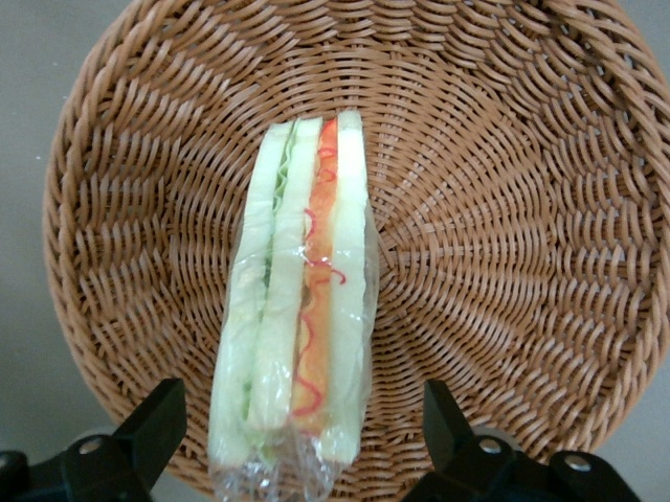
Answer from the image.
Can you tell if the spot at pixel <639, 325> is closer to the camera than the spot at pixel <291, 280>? no
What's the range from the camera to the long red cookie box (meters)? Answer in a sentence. No long red cookie box in view, so I can't say.
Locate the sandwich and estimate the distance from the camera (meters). <297, 303>, 0.142 meters
